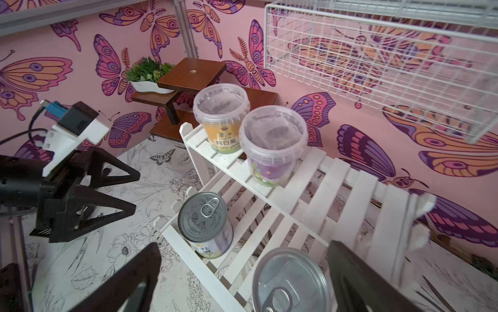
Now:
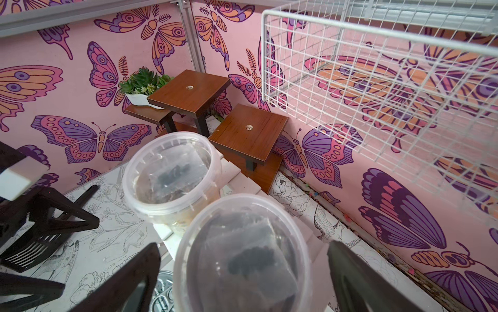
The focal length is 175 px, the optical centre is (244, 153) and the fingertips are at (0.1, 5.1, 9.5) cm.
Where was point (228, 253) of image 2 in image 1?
[266, 130]
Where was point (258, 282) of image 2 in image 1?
[282, 137]
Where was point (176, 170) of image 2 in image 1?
[222, 104]
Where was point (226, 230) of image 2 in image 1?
[262, 121]
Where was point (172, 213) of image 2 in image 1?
[228, 121]
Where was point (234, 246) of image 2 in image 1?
[268, 127]
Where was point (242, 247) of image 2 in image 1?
[272, 127]
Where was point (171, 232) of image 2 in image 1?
[215, 152]
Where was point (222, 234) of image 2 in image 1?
[261, 123]
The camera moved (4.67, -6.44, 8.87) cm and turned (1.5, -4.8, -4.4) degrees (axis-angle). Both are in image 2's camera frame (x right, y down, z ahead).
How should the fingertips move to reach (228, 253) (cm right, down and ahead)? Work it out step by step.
In image 1: (266, 130)
Lens distortion: small
Corrected for the turn = (266, 130) rotated by (-1.5, 4.8, 4.4) degrees = (283, 137)
Shift in y = 137 − 253 = -116 px
Pixels from centre = 137 − 153 = -16 px
Depth = (focal length × move down − pixels from centre × move ahead) ÷ shift = (175 × (-6.44) − (-16) × 8.87) ÷ (-116) = (-1127 − (-141.92)) ÷ (-116) = -985.08 ÷ (-116) = 8.5 cm
Right of the camera ≈ -0.8 cm
Down from the camera ≈ 4.6 cm
Offset = (right, down, depth) − fingertips = (-0.8, 4.6, 8.5) − (0.1, 5.1, 9.5) = (-0.9, -0.5, -1.0) cm
If I closed now, would that point be between the fingertips? yes
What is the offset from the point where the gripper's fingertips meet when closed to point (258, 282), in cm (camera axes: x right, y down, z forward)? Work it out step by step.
In image 1: (282, 137)
Lens distortion: small, but non-square pixels can throw off triangulation
Depth by eye ≈ 8.4 cm
Right of the camera ≈ 0.6 cm
Down from the camera ≈ 5.8 cm
Offset = (right, down, depth) − fingertips = (0.6, 5.8, 8.4) − (0.1, 5.1, 9.5) = (0.5, 0.7, -1.1) cm
If I closed now, would that point be between the fingertips? yes
